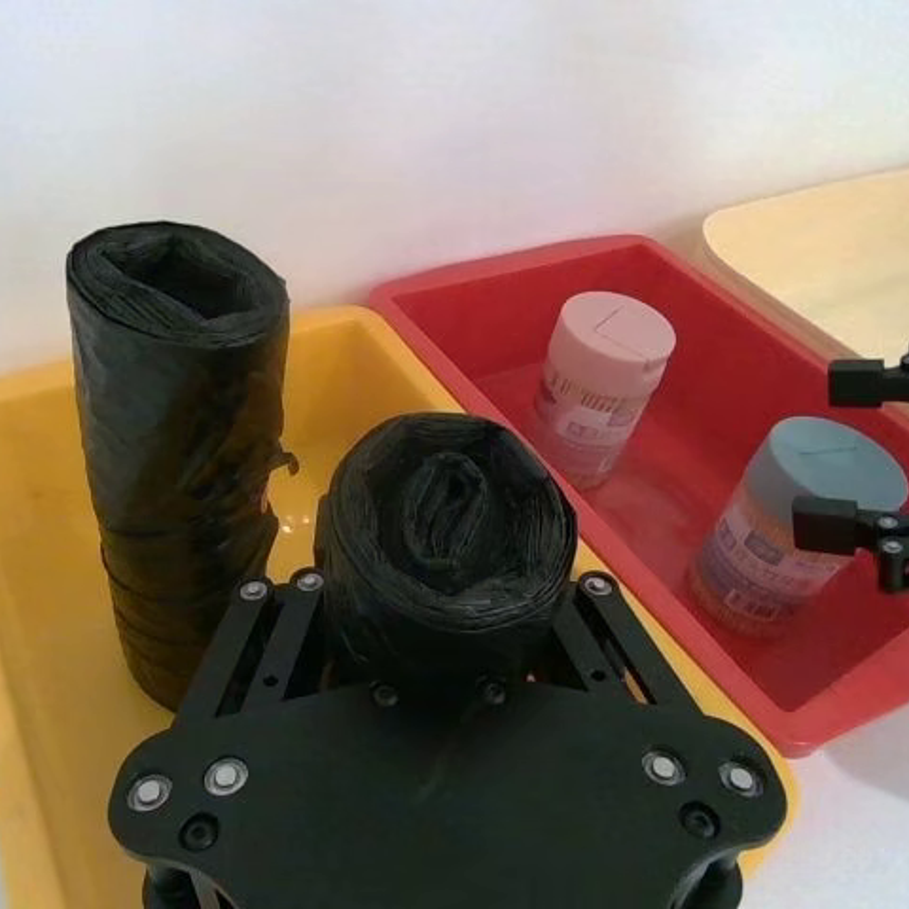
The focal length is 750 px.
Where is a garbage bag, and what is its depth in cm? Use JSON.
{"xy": [178, 313], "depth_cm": 15.6}
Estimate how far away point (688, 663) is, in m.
0.215
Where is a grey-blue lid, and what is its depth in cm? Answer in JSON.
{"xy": [809, 455], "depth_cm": 27.7}
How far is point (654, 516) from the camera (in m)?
0.370
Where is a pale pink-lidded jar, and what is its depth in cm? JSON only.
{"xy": [612, 341], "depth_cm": 32.2}
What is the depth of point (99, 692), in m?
0.262
